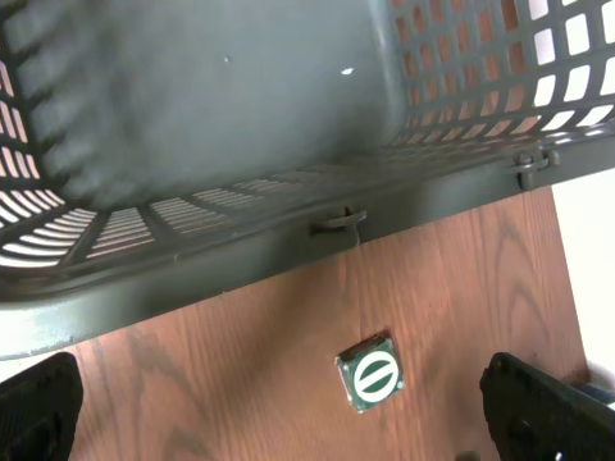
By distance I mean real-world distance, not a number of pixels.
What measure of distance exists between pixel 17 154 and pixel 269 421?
0.354 m

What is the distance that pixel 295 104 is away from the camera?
1.419 ft

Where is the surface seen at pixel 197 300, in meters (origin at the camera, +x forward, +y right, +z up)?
(0.138, -0.037, -0.023)

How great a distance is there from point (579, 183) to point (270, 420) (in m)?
0.494

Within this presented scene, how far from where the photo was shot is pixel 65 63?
1.143 feet

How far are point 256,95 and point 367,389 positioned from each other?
339mm

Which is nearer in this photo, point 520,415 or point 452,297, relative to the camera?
point 520,415

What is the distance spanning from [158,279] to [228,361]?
12.77 inches

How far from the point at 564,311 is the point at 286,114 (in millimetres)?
493

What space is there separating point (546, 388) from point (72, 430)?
0.324 ft

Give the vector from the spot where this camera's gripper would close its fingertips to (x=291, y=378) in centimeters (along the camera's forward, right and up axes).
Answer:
(36.3, -1.1, -12.9)

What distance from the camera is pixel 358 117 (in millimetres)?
460

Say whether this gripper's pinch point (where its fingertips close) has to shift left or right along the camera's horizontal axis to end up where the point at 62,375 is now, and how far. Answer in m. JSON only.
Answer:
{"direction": "left", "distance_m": 0.047}

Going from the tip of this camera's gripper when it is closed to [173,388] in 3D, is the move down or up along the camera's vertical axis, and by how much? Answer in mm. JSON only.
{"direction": "down", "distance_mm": 125}

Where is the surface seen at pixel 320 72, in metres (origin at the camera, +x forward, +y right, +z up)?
(0.442, 0.013, 0.168)

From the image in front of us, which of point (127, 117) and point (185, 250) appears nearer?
point (185, 250)

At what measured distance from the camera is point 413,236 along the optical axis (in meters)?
0.514

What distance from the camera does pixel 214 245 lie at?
14.1cm

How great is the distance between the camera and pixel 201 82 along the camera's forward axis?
39.5 cm

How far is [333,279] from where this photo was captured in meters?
0.474

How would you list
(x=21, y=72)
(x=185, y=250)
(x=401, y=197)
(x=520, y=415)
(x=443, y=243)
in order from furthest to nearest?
(x=443, y=243) > (x=21, y=72) > (x=401, y=197) > (x=185, y=250) > (x=520, y=415)

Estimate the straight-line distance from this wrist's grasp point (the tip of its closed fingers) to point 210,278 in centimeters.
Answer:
5.3

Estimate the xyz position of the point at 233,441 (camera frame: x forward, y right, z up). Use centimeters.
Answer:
(43.4, -7.9, -22.3)

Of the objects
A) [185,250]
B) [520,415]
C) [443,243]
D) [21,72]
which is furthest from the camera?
[443,243]

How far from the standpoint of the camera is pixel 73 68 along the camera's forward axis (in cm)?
35.1

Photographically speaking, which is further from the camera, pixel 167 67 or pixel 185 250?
pixel 167 67

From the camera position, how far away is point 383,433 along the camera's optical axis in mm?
506
